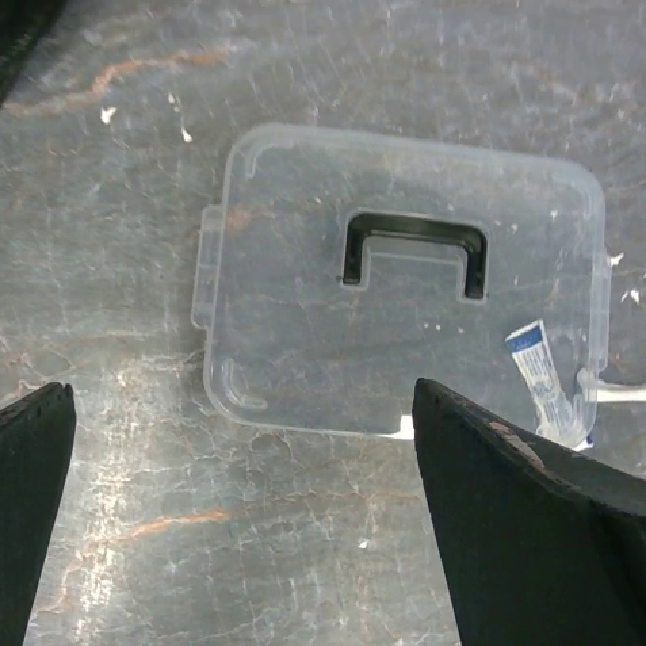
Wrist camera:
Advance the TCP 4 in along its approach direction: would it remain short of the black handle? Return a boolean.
True
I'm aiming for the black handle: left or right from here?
Right
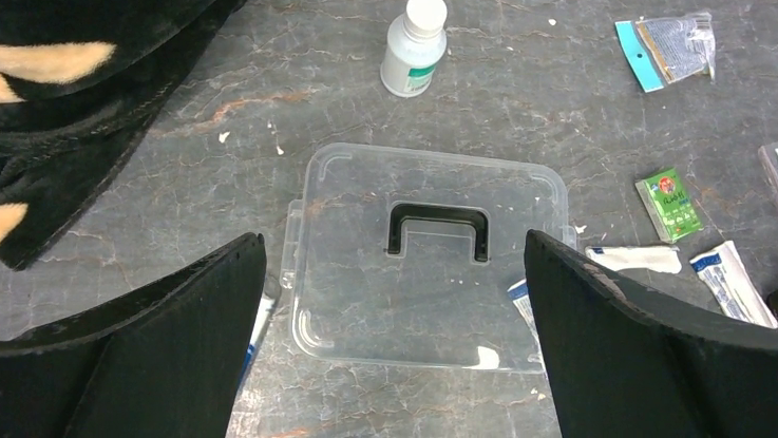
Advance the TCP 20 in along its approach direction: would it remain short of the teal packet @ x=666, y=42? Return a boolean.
False
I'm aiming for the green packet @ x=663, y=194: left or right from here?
Right
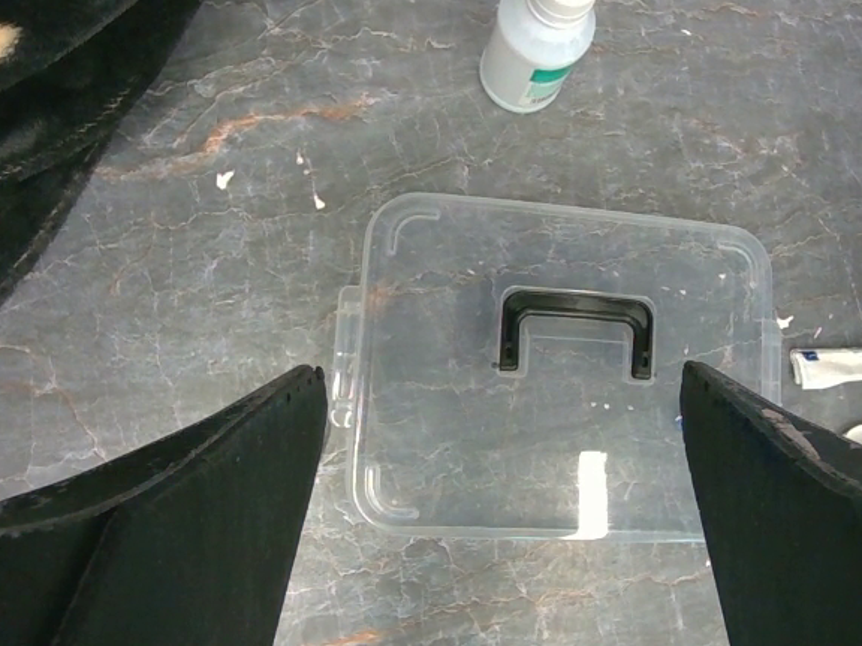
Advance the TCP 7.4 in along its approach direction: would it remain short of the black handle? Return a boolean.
False
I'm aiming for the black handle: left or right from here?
Right
